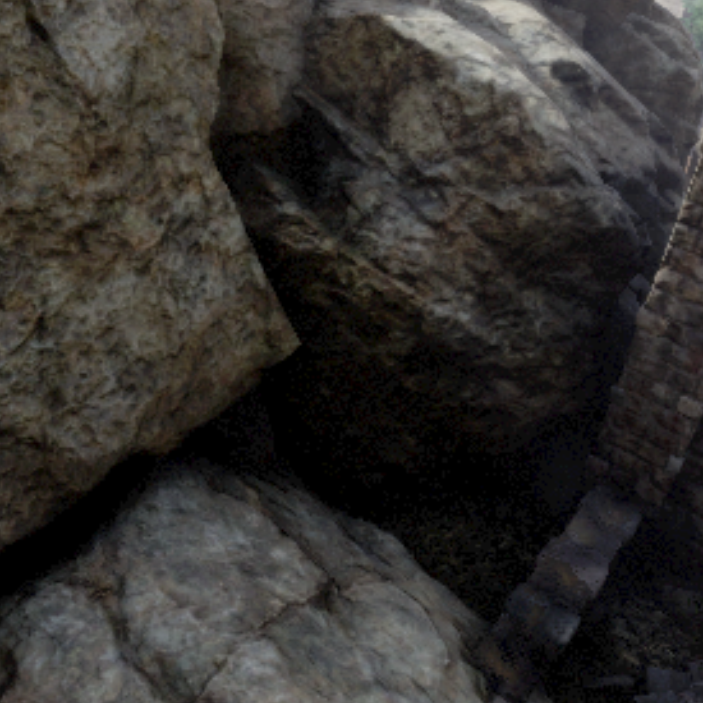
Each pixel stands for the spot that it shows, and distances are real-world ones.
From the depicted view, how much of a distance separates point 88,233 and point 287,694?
16.6ft

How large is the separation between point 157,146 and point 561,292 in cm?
622

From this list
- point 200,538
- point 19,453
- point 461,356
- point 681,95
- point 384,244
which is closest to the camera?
point 19,453

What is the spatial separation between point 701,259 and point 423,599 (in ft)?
18.4

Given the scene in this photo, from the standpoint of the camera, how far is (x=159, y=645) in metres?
8.34

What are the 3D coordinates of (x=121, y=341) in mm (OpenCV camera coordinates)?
(-2380, -158, 9362)

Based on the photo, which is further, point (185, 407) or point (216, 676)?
point (185, 407)

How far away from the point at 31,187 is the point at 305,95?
170 inches

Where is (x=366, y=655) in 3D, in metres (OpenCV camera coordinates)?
(0.23, 3.07, 8.68)

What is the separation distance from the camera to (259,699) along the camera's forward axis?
7713 millimetres

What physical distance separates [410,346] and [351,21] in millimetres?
4691

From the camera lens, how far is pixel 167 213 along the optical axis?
9.64 metres

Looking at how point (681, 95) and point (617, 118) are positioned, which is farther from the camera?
point (681, 95)

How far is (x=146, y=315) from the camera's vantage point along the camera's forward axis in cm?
951

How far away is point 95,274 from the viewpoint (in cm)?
914

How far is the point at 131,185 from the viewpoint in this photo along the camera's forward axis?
31.0 feet

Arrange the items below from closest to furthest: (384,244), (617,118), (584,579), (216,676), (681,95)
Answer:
(216,676)
(584,579)
(384,244)
(617,118)
(681,95)

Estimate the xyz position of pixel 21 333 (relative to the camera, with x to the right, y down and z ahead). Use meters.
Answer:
(-3.14, -0.22, 8.70)

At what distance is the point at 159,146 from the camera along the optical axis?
9.67 metres

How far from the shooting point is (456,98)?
448 inches

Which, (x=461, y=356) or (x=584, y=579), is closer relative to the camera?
(x=584, y=579)

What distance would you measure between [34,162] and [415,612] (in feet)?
20.4

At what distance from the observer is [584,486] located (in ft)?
41.8
